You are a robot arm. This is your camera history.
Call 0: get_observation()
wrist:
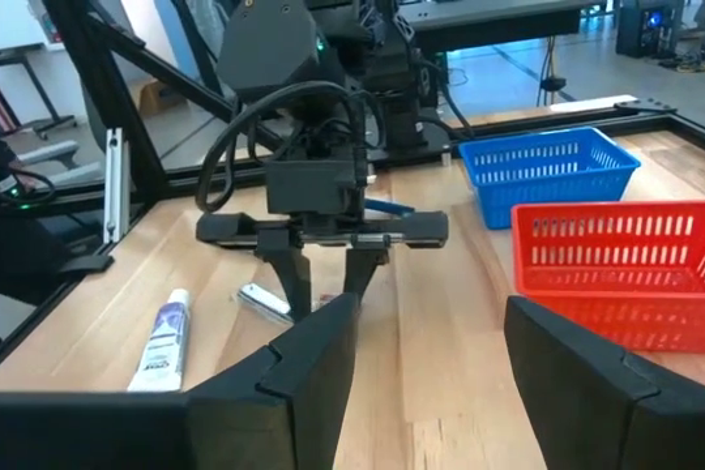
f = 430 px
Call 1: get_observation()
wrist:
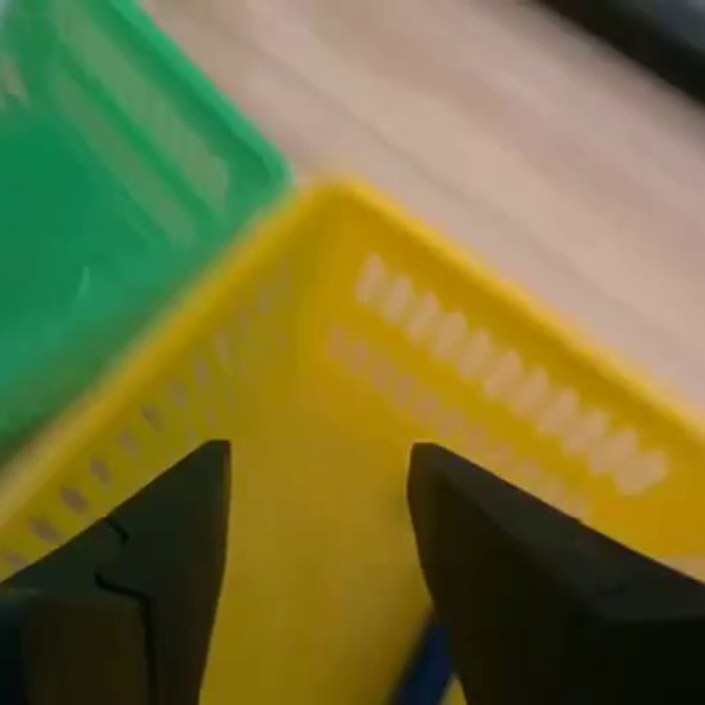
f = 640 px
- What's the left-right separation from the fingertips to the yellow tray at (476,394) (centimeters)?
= 3.7 to the right
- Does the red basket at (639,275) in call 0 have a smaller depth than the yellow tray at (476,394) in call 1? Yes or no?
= no
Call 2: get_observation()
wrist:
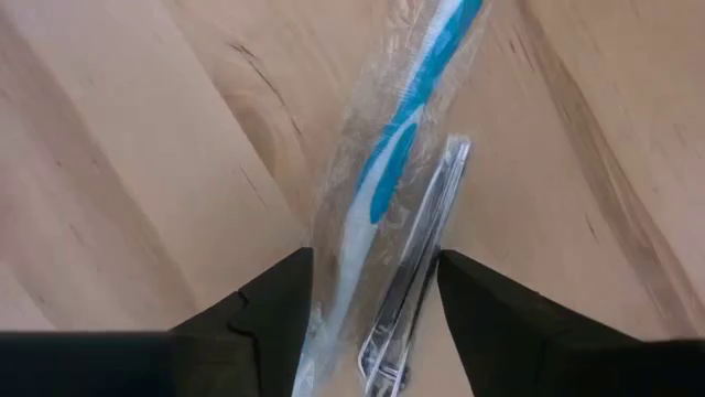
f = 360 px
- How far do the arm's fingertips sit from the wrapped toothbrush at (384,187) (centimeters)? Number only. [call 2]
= 2.2
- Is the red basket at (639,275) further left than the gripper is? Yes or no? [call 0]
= no
